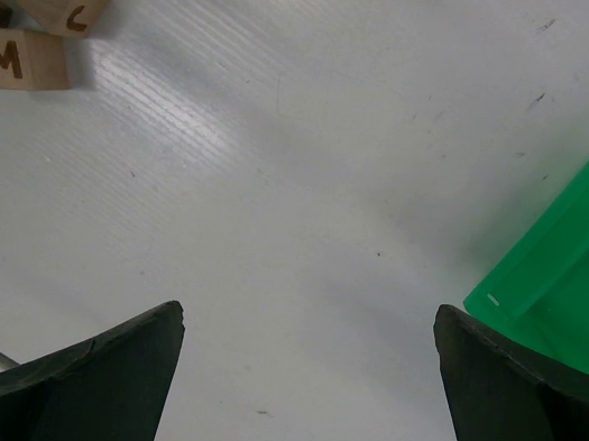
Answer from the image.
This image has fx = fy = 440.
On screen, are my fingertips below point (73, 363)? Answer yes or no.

no

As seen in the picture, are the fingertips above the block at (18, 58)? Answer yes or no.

no

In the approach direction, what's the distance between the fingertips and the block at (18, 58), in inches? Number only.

5.7

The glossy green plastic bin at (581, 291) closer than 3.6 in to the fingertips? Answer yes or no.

no

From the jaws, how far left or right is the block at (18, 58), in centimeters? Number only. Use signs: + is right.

-15.7

